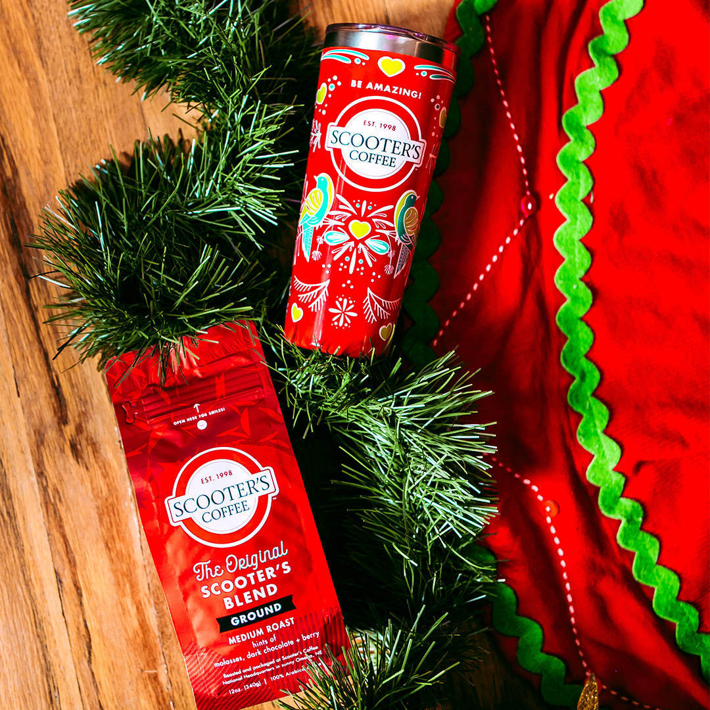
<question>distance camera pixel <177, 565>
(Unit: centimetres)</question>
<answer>49.1cm.</answer>
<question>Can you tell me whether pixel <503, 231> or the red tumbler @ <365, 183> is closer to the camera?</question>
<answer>The red tumbler @ <365, 183> is in front.</answer>
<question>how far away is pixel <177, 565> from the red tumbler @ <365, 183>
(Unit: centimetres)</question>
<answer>Around 25.8cm, point to point.</answer>
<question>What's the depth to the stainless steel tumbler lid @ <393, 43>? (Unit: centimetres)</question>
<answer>It's about 44.3cm away.</answer>
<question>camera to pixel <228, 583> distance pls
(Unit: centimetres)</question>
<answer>48.6cm.</answer>
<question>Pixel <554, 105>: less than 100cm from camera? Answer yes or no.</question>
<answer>yes</answer>
